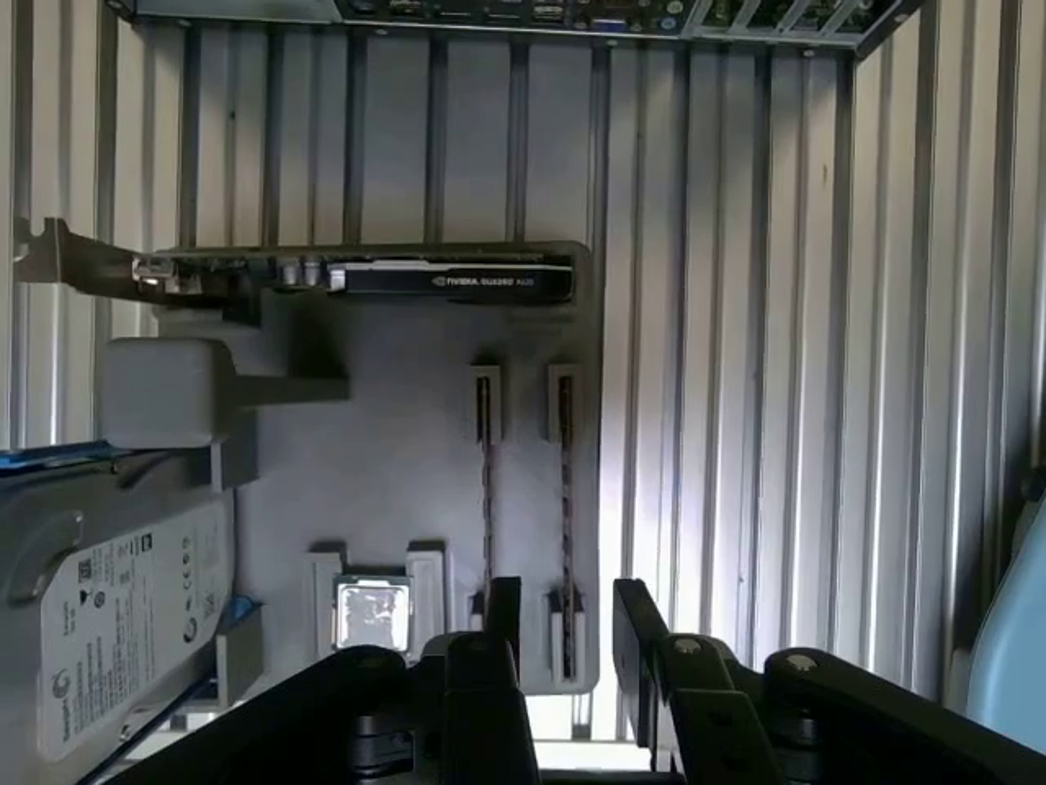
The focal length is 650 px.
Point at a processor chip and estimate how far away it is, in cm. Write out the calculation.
Location: (373, 614)
Endpoints: (336, 611), (411, 615)
Apparent size = sqrt((411 - 336)^2 + (615 - 611)^2) = 75 px
Real size ≈ 3.5 cm
Depth = focal length * real size / apparent size = 650 * 3.5 / 75 = 30.3 cm
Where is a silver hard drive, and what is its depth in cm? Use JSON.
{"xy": [115, 607], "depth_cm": 21.5}
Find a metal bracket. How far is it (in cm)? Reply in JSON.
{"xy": [69, 259], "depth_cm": 18.9}
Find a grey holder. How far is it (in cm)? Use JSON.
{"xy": [409, 440], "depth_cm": 30.3}
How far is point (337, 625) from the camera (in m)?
0.296
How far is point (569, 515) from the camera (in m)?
0.301
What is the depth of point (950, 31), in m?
0.308
